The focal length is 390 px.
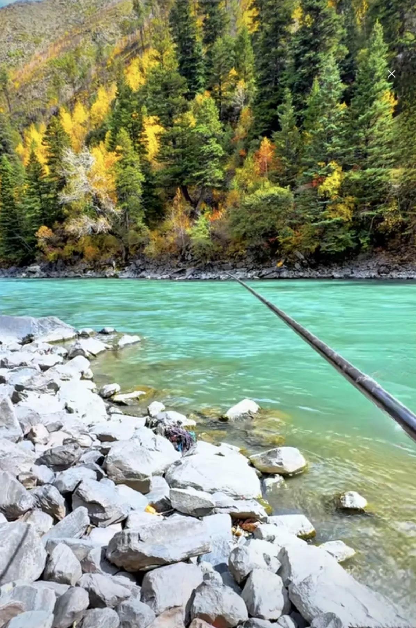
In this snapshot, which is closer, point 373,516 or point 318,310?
point 373,516

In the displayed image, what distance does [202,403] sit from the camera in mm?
5422

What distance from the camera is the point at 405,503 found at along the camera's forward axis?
3113 millimetres

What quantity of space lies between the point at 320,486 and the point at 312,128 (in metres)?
30.8

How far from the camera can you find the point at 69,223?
127 ft

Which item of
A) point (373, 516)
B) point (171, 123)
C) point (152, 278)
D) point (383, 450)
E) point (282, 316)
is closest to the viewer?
point (282, 316)

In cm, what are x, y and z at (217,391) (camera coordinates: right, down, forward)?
(14, 116, 586)

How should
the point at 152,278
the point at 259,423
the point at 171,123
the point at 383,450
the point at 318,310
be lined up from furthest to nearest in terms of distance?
the point at 171,123
the point at 152,278
the point at 318,310
the point at 259,423
the point at 383,450

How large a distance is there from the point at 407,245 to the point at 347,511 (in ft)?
83.2

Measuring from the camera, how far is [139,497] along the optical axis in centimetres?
298

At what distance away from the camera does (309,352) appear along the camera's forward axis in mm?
8094

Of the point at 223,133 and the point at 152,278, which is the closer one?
the point at 152,278

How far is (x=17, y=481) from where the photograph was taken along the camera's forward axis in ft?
8.99

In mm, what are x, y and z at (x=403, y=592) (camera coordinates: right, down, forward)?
(1130, 1608, 2275)

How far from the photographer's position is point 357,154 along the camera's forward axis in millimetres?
25953

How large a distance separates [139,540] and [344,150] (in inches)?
1076

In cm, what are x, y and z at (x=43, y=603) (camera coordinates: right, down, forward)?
(-76, 135, 183)

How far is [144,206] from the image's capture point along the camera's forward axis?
3822cm

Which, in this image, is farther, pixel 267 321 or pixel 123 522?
pixel 267 321

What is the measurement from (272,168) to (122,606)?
3369 cm

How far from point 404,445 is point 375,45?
30797 mm

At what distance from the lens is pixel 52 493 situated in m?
2.68

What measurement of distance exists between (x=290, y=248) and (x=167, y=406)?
24.5 meters
